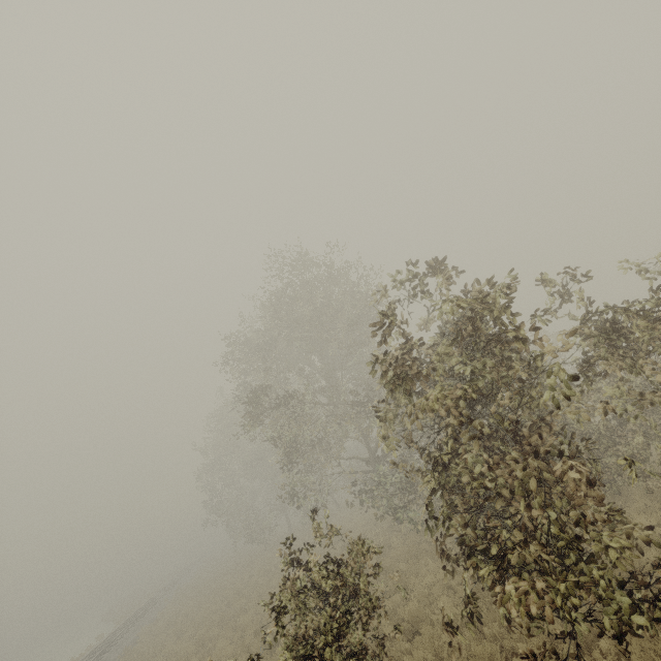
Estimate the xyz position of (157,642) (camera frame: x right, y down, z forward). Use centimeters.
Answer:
(-1026, 1854, 1961)

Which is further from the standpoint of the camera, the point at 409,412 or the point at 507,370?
the point at 507,370

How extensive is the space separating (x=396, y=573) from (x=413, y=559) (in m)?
7.47

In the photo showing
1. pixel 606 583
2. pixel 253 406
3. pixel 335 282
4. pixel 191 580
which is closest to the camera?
pixel 606 583

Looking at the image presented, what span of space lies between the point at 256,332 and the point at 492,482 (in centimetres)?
1819

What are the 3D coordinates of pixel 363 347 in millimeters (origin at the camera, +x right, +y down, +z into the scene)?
(1940, 1016, 19703)

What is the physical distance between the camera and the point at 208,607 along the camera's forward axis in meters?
21.2

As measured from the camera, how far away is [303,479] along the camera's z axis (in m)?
18.5

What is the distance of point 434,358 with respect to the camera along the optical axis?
624 centimetres

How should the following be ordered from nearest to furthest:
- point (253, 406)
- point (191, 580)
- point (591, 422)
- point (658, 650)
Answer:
point (658, 650) < point (591, 422) < point (253, 406) < point (191, 580)

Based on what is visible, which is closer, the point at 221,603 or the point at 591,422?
the point at 591,422

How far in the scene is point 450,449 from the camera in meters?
6.30

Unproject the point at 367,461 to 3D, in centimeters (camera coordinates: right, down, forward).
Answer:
(200, 712, 1802)

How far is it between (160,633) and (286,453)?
52.2ft

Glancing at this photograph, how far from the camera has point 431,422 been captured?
957 cm

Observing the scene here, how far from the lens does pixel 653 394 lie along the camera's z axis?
557cm

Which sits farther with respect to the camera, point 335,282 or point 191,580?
point 191,580

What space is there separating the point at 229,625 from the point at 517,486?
18.0m

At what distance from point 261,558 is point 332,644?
98.7 ft
